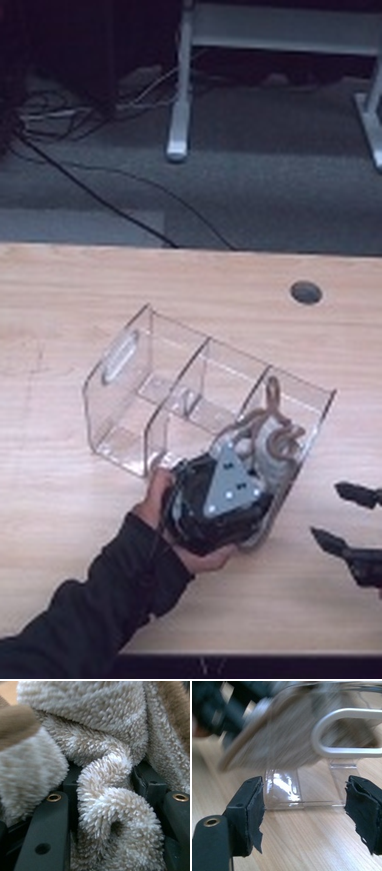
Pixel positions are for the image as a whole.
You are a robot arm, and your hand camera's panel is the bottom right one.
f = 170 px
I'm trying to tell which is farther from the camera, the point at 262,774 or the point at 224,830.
point at 262,774
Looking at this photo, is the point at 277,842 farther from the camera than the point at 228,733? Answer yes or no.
yes
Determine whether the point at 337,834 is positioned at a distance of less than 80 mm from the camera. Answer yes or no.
no
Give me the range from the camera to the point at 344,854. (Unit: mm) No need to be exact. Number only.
183
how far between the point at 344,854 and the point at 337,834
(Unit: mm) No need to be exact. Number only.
21
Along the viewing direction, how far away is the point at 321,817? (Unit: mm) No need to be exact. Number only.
210
